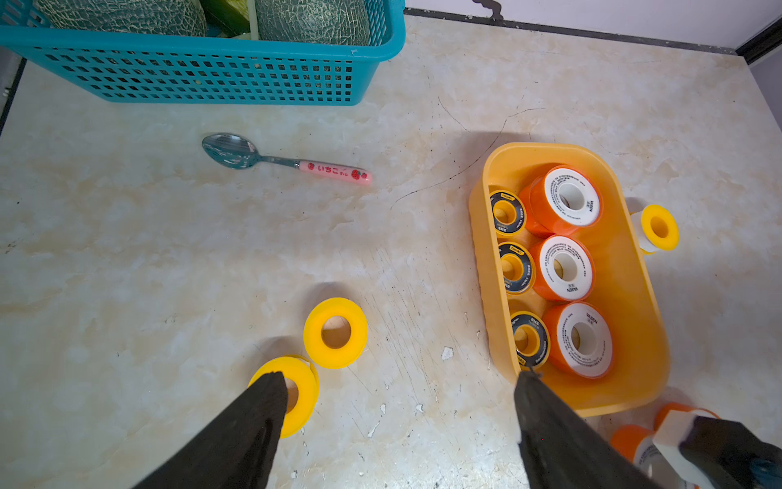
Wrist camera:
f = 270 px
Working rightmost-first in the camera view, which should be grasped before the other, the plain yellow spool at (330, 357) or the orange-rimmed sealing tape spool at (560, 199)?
the orange-rimmed sealing tape spool

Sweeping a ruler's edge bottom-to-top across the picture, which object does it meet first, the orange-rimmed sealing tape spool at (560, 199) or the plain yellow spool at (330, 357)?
the plain yellow spool

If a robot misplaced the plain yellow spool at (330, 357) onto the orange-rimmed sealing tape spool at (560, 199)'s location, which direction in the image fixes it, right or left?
left

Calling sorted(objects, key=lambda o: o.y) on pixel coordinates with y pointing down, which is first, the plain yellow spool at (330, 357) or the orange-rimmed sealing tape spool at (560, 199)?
the orange-rimmed sealing tape spool

